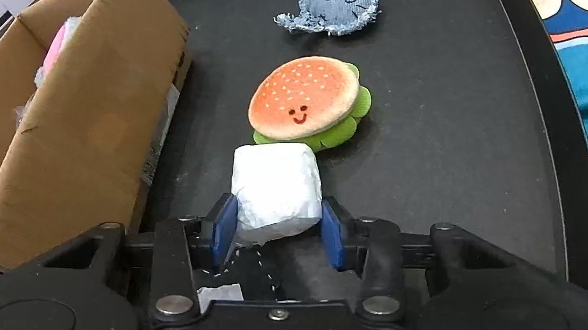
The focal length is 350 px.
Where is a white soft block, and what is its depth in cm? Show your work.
Pixel: (276, 192)
Endpoints: (273, 143), (279, 238)
Span in pixels = sqrt((279 - 273)^2 + (238 - 143)^2) = 95 px
True span: about 3.8 cm
Depth = focal length * true span / span in pixels = 350 * 3.8 / 95 = 14.0 cm
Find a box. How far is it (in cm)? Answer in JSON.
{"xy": [79, 108], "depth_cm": 14.9}
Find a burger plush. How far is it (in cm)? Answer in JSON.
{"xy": [306, 100], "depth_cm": 16.5}
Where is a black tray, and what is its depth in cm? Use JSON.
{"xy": [482, 100], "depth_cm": 16.5}
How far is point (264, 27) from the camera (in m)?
0.258
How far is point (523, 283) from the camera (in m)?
0.054
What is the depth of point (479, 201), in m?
0.140
